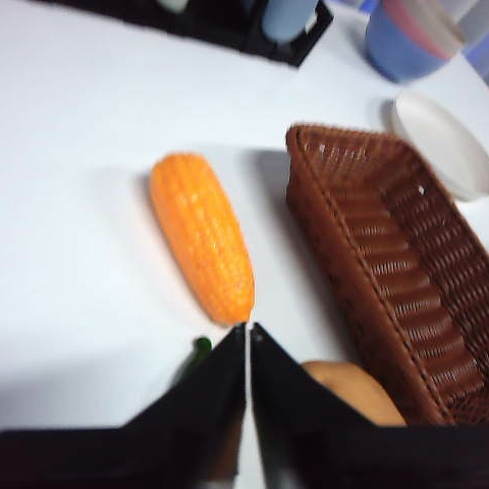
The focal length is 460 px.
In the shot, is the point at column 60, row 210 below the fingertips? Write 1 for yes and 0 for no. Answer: 0
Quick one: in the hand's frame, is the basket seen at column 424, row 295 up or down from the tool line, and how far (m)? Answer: down: 0.132 meters
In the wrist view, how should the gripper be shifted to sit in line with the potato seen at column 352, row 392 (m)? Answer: right: 0.063 meters and down: 0.108 meters
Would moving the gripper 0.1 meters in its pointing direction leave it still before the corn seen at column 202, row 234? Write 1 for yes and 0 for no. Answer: 1
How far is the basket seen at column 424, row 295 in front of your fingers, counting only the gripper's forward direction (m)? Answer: 0.289 meters
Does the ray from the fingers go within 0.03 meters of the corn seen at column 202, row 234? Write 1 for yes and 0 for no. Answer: 0
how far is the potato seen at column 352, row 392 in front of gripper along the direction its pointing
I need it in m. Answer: 0.114 meters
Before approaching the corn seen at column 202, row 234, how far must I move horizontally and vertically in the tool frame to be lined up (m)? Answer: left: 0.031 meters and down: 0.032 meters
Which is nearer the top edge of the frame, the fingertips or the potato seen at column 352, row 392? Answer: the fingertips
